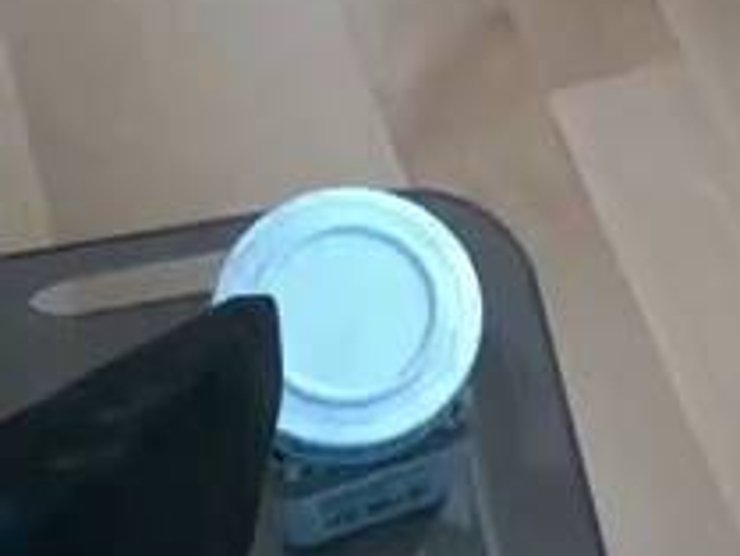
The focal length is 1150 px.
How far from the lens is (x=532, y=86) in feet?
1.110

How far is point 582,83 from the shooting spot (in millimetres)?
339

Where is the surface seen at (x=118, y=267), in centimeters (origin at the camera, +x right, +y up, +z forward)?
(-4.8, 0.3, 23.8)

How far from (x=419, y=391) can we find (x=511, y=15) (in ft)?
0.610

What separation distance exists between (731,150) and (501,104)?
7.0cm

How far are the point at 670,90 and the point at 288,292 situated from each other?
7.26 inches

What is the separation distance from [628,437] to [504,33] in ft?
0.413

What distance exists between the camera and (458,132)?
33.3 centimetres

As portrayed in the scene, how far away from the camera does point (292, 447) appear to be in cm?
19.9

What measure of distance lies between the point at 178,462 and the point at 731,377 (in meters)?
0.248

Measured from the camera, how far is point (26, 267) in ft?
0.789

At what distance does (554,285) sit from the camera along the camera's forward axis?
0.317 meters

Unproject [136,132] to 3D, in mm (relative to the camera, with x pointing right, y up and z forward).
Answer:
(-64, 41, 331)

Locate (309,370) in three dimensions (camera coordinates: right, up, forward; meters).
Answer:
(-0.009, -0.015, 0.194)

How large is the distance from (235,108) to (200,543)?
0.252 metres

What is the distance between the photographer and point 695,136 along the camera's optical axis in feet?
1.094

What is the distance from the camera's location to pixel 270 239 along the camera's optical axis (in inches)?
7.90

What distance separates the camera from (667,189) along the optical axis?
327 mm
